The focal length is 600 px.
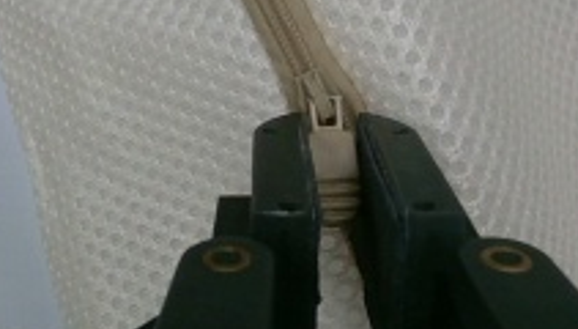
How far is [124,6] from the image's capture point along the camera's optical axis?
113 millimetres

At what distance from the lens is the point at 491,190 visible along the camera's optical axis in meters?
0.11

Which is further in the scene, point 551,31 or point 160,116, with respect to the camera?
point 551,31

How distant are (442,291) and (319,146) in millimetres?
31

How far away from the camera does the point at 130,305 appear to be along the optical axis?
113 mm

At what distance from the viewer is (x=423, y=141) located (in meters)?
0.10

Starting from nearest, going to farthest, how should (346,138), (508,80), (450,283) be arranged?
(450,283), (346,138), (508,80)

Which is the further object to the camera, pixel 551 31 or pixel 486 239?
pixel 551 31

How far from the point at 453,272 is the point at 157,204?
6.1cm

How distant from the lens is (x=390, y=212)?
7.8 centimetres

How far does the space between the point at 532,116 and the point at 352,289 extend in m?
0.06

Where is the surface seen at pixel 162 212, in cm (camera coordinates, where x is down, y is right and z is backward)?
(0.9, -2.4, -11.2)

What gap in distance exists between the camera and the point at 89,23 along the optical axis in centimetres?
11.7

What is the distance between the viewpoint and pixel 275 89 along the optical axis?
10.2cm

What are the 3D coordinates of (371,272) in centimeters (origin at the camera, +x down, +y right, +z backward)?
(1.6, 1.2, -8.8)

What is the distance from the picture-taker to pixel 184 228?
11.1 cm

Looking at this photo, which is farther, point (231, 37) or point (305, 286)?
point (231, 37)

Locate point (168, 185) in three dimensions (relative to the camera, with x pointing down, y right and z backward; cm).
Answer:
(0.4, -2.3, -11.2)

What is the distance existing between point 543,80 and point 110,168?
0.315 ft

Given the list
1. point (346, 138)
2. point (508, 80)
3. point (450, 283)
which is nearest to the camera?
point (450, 283)

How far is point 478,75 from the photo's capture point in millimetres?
106

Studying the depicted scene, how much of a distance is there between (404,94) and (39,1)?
0.266 feet
